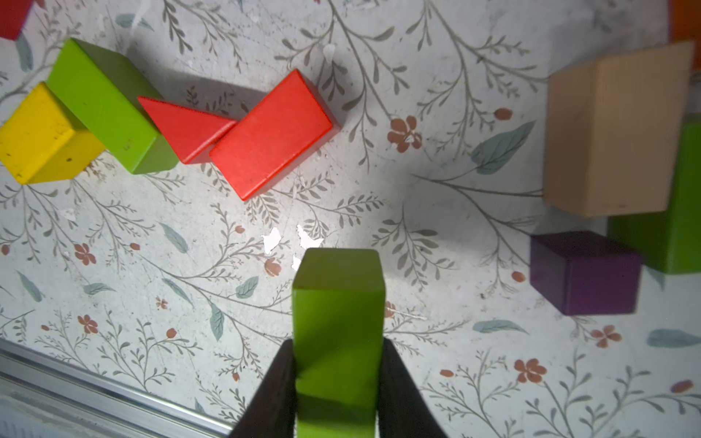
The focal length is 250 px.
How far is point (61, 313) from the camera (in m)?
0.211
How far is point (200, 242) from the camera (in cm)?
17.3
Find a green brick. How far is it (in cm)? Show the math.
Location: (337, 295)
Edges: (293, 343), (382, 343)
Size in pixels = 382 - 293 = 89 px
Actual size: about 2.8 cm
Distance = focal length * actual size / size in pixels = 250 * 2.8 / 89 = 7.9 cm
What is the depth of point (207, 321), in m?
0.189
